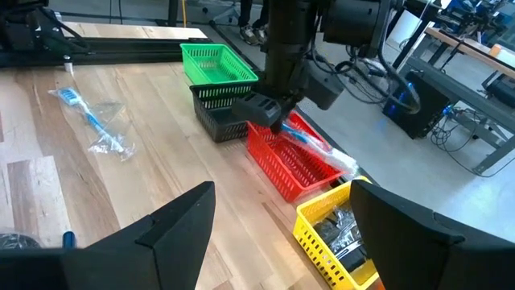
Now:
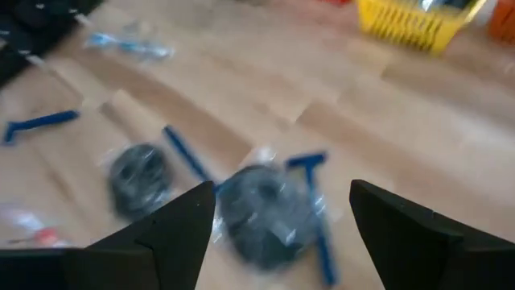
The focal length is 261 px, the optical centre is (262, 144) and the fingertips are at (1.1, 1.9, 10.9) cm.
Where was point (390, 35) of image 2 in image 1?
[309, 254]
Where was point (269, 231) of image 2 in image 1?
out of view
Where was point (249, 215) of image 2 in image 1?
out of view
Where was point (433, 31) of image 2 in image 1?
[338, 277]
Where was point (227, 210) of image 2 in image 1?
out of view
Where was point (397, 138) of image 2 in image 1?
out of view
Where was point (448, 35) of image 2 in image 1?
[347, 288]
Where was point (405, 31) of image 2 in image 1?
[320, 260]
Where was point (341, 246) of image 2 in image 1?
out of view
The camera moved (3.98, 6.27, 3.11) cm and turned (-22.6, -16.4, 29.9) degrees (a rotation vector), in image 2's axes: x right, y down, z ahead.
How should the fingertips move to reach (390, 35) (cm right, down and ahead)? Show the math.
Match in image 1: (309, 254)
Lens distortion: small
Without the rotation = (309, 254) rotated by (22.6, 16.4, -29.9) degrees = (411, 96)
Disparity in y = 96 - 35 = 61 px
Pixels from centre = 96 - 144 = -48 px
Depth = (focal length * move down - pixels from centre * move ahead) / disparity = (261 * 6.27 - (-48) * 3.11) / 61 = (1636.47 - (-149.28)) / 61 = 1785.75 / 61 = 29.3 cm
Right of the camera ≈ 14.5 cm
Down from the camera ≈ -12.5 cm
Offset = (right, down, depth) - fingertips = (14.5, -12.5, 29.3) - (1.1, 1.9, 10.9) = (13.4, -14.4, 18.4) cm
Would closing now pinch that exact spot? no
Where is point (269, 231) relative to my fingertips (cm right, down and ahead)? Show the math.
Match in image 1: out of view, so can't triangulate
Depth ≈ 21.9 cm
Right of the camera = (x - centre x) * depth / focal length = (269 - 262) * 21.9 / 261 = 0.6 cm
Down from the camera = (y - centre y) * depth / focal length = (231 - 144) * 21.9 / 261 = 7.3 cm
Offset = (right, down, depth) - fingertips = (0.6, 7.3, 21.9) - (1.1, 1.9, 10.9) = (-0.5, 5.4, 11.0) cm
Would closing now pinch that exact spot? no
